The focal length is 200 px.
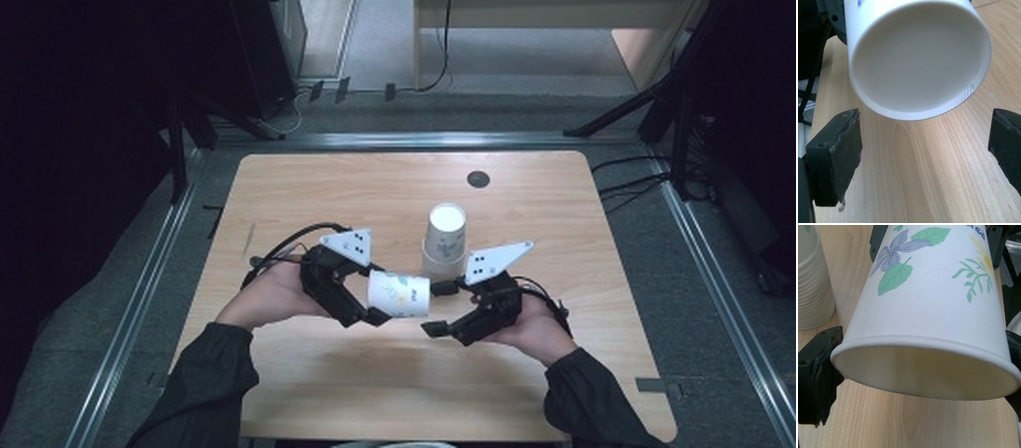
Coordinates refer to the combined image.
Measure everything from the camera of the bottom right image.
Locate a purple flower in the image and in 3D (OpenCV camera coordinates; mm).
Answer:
[897, 250], at (-5, -33, 77)

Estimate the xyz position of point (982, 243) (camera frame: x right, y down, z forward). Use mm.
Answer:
(30, -39, 87)

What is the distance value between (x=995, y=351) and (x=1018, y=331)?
10.55 inches

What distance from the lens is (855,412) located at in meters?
0.214

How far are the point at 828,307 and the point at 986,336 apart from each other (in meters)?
0.210

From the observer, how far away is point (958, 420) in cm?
23.4

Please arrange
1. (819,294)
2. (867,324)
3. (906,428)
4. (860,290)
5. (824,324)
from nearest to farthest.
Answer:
(867,324) → (819,294) → (906,428) → (824,324) → (860,290)

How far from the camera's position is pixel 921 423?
224 mm

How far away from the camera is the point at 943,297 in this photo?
6.3 centimetres

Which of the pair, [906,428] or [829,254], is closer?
[906,428]

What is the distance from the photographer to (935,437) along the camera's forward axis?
0.221 metres

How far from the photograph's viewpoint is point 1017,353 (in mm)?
79

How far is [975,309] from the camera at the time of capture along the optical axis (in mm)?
65

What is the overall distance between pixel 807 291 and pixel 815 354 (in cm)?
13.4

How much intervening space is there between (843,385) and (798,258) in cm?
13.8

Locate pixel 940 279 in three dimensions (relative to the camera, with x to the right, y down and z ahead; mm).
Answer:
(10, -18, 66)

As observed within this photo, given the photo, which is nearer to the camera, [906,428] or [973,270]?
[973,270]

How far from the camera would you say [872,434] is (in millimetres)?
210
